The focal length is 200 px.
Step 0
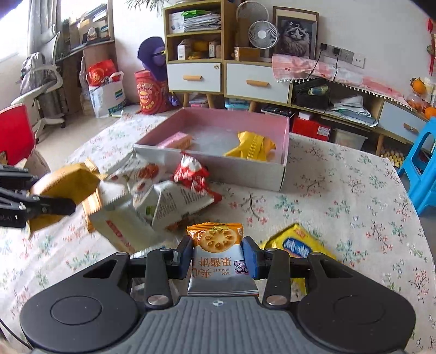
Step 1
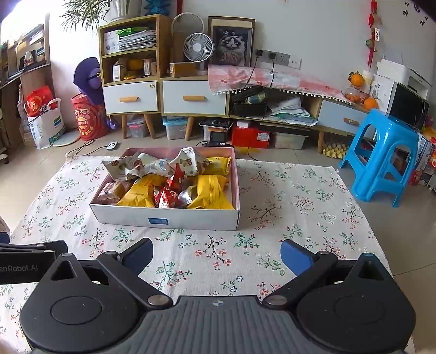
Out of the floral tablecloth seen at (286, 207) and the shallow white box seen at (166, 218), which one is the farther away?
The floral tablecloth
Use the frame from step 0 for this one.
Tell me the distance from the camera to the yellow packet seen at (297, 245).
197 millimeters
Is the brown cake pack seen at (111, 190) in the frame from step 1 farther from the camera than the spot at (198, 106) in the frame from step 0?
No
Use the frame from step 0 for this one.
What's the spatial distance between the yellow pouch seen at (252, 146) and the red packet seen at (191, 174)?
101 millimeters
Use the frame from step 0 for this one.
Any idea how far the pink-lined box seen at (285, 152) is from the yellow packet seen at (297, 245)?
155 millimeters
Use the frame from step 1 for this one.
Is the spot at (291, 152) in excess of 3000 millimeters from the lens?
No
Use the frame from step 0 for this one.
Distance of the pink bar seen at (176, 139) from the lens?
360 millimeters
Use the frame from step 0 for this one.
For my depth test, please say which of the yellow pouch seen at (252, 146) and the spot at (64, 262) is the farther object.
The yellow pouch seen at (252, 146)
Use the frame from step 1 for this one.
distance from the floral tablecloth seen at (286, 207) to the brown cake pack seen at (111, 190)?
320 millimeters
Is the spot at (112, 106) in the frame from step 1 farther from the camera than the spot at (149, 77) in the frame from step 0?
No
